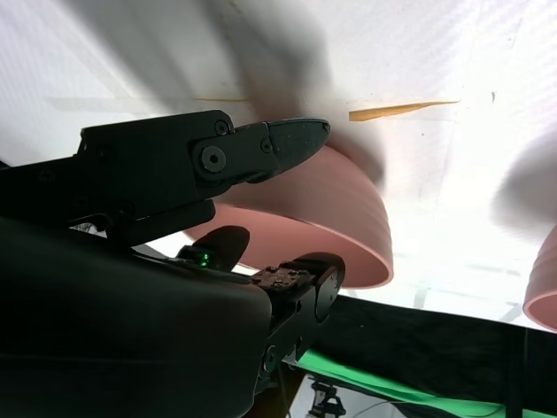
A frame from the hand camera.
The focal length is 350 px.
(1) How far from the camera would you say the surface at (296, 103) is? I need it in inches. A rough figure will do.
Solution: Somewhere near 7 in.
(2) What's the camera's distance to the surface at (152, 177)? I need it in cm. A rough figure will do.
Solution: 8 cm.
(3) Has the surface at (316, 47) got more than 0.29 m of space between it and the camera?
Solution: no
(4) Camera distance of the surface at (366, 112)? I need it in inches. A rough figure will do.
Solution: I'd estimate 6 in.
